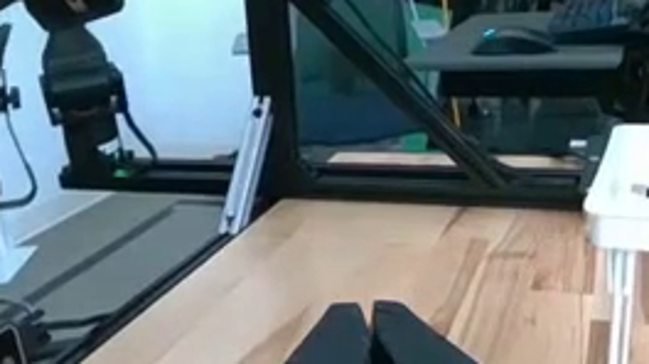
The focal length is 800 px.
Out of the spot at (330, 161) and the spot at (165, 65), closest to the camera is the spot at (330, 161).
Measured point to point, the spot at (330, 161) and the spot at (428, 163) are 118 millimetres apart.
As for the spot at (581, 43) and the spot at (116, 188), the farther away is the spot at (581, 43).
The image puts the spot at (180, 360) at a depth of 520 millimetres.
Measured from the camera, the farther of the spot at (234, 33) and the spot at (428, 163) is the spot at (234, 33).
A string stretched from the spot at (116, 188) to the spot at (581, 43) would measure 765 millimetres.
